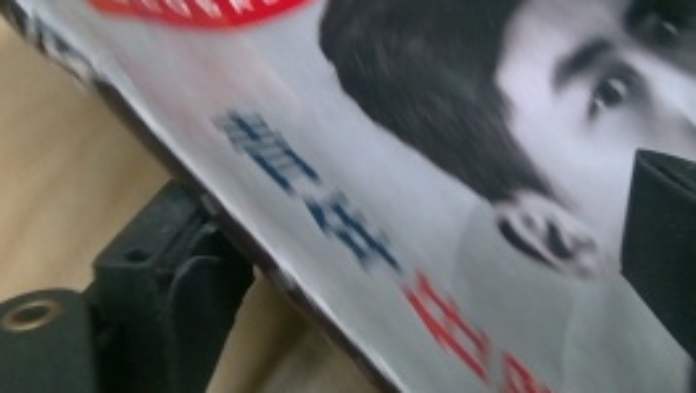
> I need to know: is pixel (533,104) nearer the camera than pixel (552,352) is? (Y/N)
N
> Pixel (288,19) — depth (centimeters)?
14.0
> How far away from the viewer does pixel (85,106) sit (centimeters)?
13.8
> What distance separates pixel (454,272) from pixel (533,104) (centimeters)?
5.2
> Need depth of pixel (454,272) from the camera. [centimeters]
10.2
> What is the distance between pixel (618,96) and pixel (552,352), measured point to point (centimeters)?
7.3
